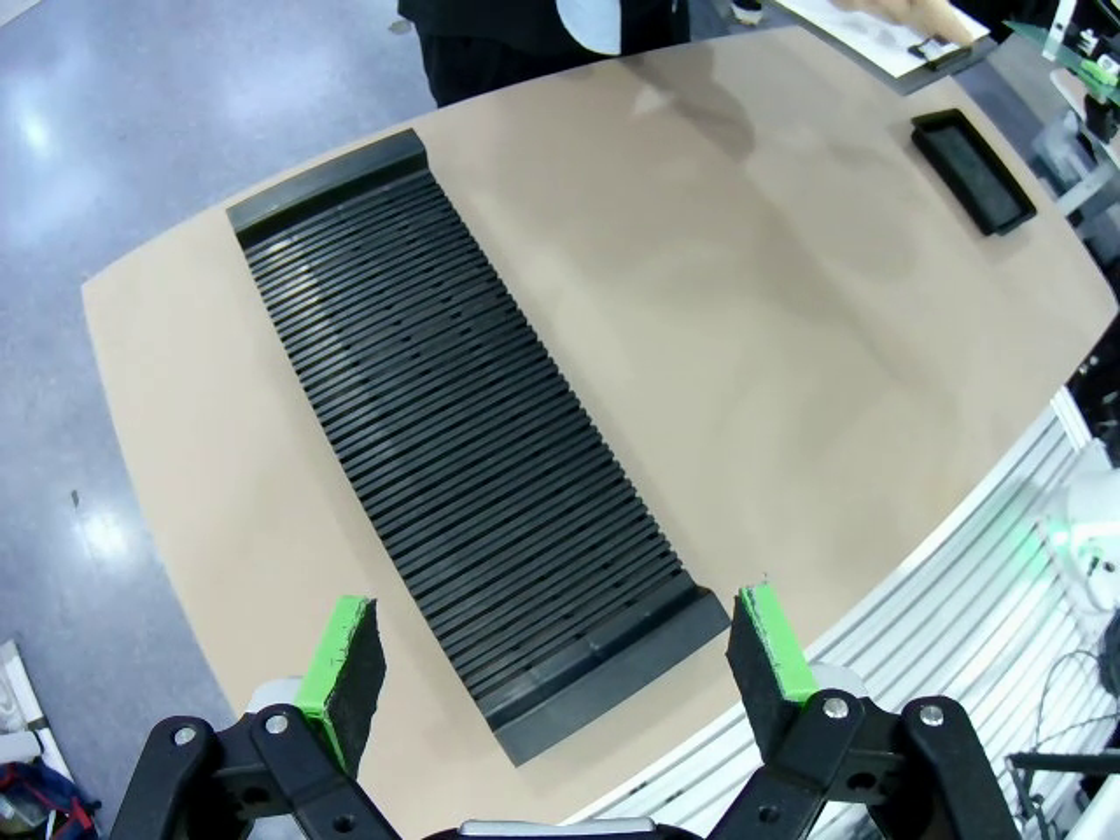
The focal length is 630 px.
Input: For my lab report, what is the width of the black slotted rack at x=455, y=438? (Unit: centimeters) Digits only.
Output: 17.7
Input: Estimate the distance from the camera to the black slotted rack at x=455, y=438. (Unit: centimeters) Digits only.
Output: 45.5
